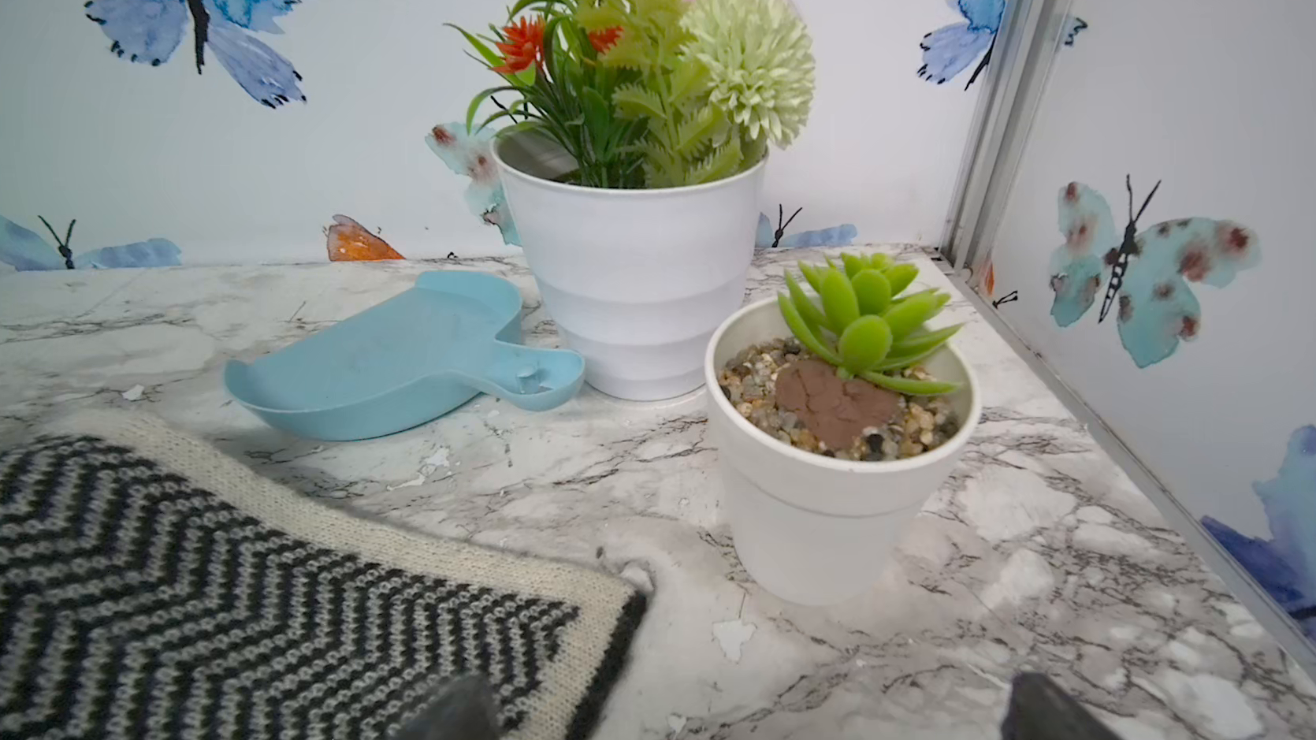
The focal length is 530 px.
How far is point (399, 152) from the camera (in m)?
0.398
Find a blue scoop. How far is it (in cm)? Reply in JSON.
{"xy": [395, 366], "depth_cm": 29.4}
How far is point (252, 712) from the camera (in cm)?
16.8
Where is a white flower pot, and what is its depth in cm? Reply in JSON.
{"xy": [820, 514], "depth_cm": 16.1}
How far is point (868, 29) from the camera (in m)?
0.400
